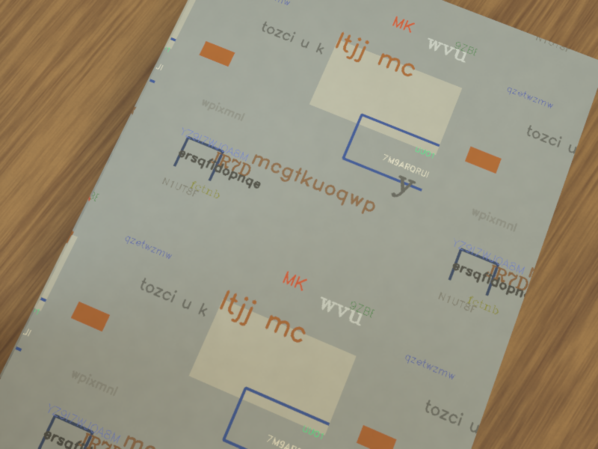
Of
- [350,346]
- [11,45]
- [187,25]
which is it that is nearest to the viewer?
[350,346]

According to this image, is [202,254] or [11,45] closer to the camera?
[202,254]

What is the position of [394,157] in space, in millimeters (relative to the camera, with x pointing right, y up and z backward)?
(30, 21, -212)

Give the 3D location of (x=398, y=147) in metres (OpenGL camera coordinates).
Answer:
(0.032, 0.024, -0.212)

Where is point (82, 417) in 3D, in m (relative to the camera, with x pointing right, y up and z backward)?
(-0.063, -0.056, -0.195)

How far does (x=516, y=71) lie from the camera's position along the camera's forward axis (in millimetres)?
218

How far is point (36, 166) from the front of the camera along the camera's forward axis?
0.23 m

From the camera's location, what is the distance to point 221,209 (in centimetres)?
20.8

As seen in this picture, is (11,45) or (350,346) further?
(11,45)

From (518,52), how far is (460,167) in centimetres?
4.5

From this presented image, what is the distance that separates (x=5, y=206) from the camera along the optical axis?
228 mm

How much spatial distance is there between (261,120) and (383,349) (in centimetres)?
8.1

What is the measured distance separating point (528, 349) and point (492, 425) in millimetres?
28

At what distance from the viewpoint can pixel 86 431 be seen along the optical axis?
19.4 cm

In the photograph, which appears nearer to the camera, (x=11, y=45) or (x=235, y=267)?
(x=235, y=267)

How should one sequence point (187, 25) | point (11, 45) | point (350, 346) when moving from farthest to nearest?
1. point (11, 45)
2. point (187, 25)
3. point (350, 346)

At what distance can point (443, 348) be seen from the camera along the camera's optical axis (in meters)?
0.20

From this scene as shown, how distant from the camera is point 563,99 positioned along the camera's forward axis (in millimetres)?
216

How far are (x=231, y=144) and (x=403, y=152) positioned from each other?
0.06 metres

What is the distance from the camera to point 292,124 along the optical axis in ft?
0.70

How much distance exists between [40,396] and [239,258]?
7.1 cm

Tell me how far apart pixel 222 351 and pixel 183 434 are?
0.03 meters

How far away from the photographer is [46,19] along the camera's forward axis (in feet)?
0.80
